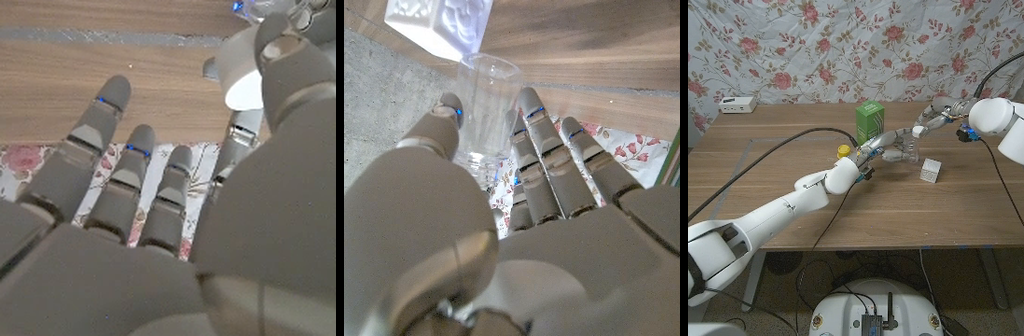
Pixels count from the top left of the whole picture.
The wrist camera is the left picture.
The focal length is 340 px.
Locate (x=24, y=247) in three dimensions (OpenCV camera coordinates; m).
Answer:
(-0.027, 0.014, 0.067)

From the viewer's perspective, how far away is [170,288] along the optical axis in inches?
2.40

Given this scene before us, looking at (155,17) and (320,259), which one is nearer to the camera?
(320,259)

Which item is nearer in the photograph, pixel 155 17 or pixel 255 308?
pixel 255 308

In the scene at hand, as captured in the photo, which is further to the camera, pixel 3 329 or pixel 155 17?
pixel 155 17

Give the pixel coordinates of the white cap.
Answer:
(245,67)

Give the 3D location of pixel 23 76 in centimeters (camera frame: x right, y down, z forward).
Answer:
(-17.1, -10.1, 41.4)

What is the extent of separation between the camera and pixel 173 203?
0.488ft

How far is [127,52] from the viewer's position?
0.390 m

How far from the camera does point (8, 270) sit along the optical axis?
0.208 feet

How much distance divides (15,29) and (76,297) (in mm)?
350

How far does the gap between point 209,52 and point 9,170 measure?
378mm

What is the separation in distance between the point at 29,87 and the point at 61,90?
3.7 cm

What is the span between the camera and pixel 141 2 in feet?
1.077

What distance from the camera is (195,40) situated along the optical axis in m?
0.380

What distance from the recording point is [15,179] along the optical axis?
0.570 meters

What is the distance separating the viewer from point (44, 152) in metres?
0.592
